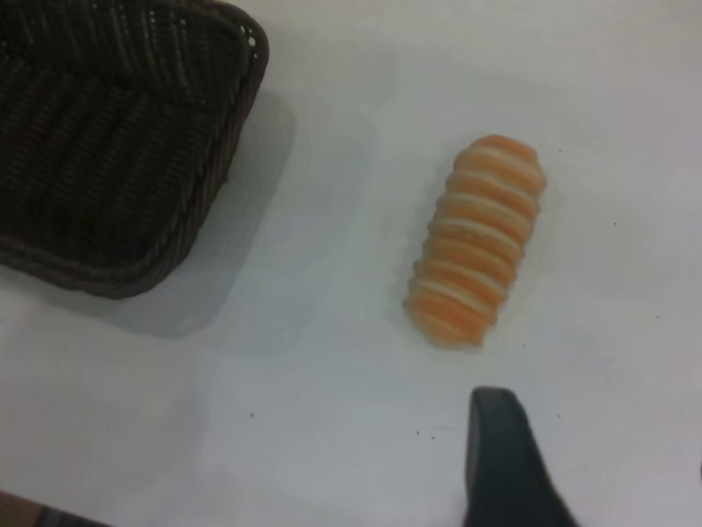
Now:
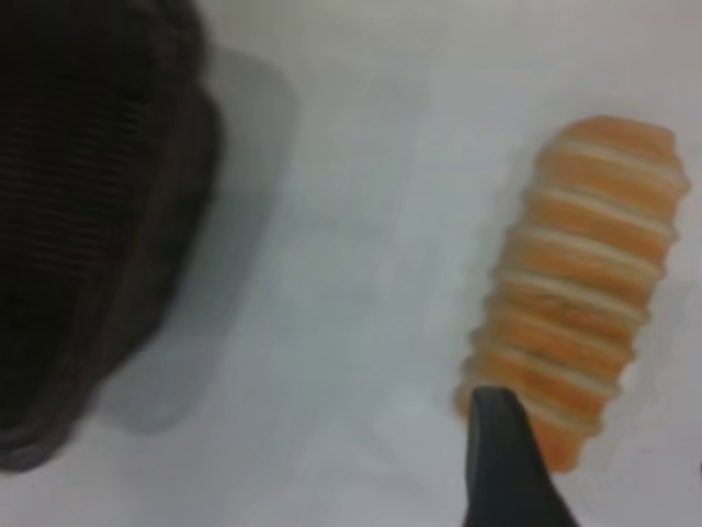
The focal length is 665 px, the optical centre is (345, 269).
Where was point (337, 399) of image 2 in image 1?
[316, 317]
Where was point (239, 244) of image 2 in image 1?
[246, 215]
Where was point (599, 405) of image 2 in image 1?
[496, 302]
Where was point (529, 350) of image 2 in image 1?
[454, 261]
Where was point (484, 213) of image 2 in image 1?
[420, 200]
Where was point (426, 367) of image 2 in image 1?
[380, 295]
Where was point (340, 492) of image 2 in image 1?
[316, 380]
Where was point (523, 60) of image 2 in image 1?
[445, 112]
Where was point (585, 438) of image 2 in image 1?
[487, 325]
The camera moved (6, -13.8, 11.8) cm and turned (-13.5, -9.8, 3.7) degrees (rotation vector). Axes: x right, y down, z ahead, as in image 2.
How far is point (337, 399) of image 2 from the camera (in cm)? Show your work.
In image 1: (316, 317)
Lens distortion: small
Without the rotation = (316, 317) rotated by (13.5, 9.8, -3.7) degrees = (429, 157)
Parallax in y = 157 − 399 = -242 px
Pixels from centre = 157 − 269 = -112 px
Depth = (focal length × move down − pixels from centre × move ahead) / parallax = (665 × (-13.8) − (-112) × 11.8) / (-242) = (-9177 − (-1321.6)) / (-242) = -7855.4 / (-242) = 32.5 cm
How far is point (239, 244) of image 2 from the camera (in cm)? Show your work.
In image 1: (246, 215)
Lens distortion: small
Without the rotation = (246, 215) rotated by (13.5, 9.8, -3.7) degrees = (350, 56)
Parallax in y = 56 − 244 = -188 px
Pixels from centre = 56 − 269 = -213 px
Depth = (focal length × move down − pixels from centre × move ahead) / parallax = (665 × (-13.8) − (-213) × 11.8) / (-188) = (-9177 − (-2513.4)) / (-188) = -6663.6 / (-188) = 35.4 cm
